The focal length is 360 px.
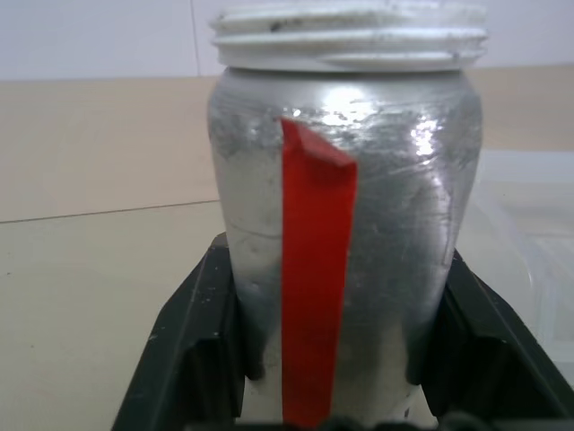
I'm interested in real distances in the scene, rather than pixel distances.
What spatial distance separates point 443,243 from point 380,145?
2.0cm

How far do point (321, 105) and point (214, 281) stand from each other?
38mm

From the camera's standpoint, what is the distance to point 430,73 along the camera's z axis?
0.183 feet

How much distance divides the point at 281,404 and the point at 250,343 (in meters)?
0.015

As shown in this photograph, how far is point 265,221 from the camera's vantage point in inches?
2.21

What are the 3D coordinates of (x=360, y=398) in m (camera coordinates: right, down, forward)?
(0.014, 0.035, 0.068)

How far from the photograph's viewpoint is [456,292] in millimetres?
66

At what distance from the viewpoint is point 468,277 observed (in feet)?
0.228

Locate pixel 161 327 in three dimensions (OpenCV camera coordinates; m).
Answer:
(-0.022, 0.019, 0.061)

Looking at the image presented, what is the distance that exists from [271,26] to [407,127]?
1.04 inches

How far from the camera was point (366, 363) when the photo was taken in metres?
0.064

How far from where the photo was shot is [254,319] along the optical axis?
65 millimetres

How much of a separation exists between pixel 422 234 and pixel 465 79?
2.8 centimetres

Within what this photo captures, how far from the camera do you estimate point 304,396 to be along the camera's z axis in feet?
0.220

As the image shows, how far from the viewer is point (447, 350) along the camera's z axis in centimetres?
6.4

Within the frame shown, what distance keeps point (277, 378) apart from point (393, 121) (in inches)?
2.04

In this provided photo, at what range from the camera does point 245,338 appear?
0.230 ft

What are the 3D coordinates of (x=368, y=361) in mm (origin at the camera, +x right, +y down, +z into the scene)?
(15, 26, 64)
